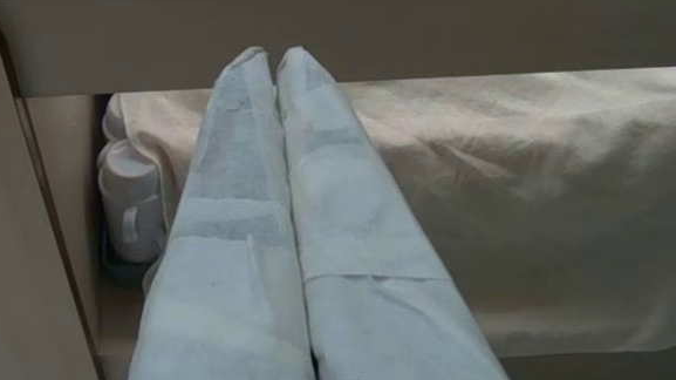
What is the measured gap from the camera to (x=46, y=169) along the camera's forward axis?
1.784 feet

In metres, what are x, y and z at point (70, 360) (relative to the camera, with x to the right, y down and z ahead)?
(-0.267, 0.170, 0.741)

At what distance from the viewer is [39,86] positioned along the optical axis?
47.0 cm

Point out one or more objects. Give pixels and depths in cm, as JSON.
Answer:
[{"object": "draped cloth", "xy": [572, 203], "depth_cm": 82.0}]

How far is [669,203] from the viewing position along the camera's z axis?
0.835 meters

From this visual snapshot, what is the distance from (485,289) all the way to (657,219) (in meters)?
0.185

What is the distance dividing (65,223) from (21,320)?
0.123 metres

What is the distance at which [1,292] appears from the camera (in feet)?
2.064

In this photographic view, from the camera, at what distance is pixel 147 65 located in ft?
1.536

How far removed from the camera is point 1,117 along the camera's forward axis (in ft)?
1.532

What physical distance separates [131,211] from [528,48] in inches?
16.07

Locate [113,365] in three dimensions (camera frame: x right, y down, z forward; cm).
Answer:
(-24.1, 18.7, 80.3)

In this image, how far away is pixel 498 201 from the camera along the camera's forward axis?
80.7 cm

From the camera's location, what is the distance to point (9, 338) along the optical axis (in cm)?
69.2

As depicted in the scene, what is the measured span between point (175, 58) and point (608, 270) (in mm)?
573
